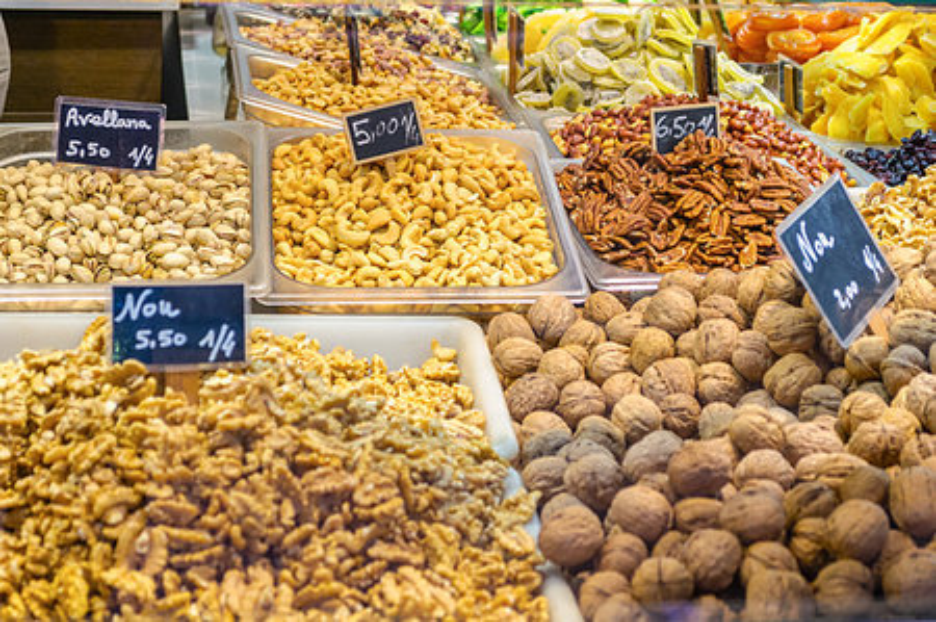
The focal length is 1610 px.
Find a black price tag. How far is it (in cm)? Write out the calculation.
Pixel: (837, 261)
Endpoints: (814, 194), (862, 329)
Size in the image = √((862 - 814)² + (329 - 194)²) = 143 px
True size ≈ 10.1 cm
Distance = focal length · true size / size in the image = 1610 · 10.1 / 143 = 113.7 cm
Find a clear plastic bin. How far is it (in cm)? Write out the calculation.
Pixel: (448, 296)
Endpoints: (261, 300), (568, 229)
Size in the image = √((568 - 261)² + (300 - 229)²) = 315 px
True size ≈ 25.8 cm
Distance = focal length · true size / size in the image = 1610 · 25.8 / 315 = 131.9 cm
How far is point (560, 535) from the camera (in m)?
1.010
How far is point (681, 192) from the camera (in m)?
1.422
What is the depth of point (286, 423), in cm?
100.9
